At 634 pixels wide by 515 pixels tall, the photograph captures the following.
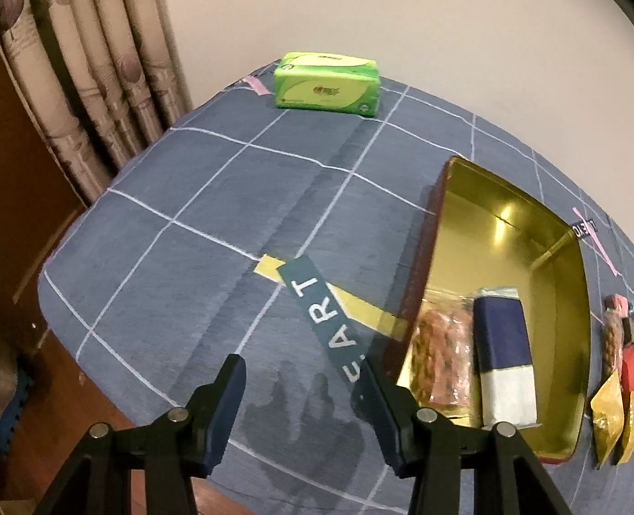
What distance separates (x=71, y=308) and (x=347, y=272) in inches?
10.07

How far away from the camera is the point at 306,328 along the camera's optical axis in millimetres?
191

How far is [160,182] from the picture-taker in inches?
10.34

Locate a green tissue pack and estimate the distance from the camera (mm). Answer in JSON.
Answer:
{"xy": [327, 84], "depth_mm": 306}

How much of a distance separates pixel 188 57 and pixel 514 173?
78.8 cm

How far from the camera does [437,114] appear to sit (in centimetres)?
37.1

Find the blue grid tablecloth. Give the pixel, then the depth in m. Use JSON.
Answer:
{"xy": [198, 226], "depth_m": 0.233}

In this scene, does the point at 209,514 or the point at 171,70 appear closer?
the point at 209,514

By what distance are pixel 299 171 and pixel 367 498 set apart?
28.6 cm

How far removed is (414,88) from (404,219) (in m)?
0.336

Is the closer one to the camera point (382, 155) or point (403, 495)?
point (403, 495)

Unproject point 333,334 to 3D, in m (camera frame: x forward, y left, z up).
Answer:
(0.190, -0.012, -0.054)

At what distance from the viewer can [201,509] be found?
447 millimetres

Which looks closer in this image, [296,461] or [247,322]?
[296,461]

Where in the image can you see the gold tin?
[575, 290]

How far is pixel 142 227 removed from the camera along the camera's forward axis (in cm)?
23.1

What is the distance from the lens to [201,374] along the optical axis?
0.168 meters

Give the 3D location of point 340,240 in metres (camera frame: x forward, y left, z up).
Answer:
(0.231, -0.019, 0.014)

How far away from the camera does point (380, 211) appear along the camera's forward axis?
0.826 feet

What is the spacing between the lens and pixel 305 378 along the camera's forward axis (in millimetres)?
173
